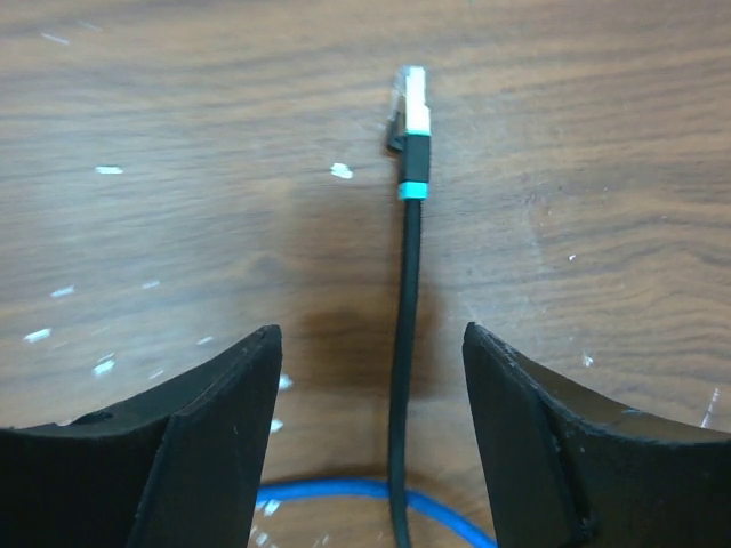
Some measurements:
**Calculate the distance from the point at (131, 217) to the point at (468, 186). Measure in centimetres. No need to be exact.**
12

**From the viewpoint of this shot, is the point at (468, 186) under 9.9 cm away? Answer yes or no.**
no

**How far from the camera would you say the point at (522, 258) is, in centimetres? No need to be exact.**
17

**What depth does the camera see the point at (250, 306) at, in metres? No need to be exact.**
0.17

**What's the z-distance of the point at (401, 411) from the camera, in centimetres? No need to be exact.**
17

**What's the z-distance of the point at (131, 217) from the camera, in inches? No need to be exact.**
6

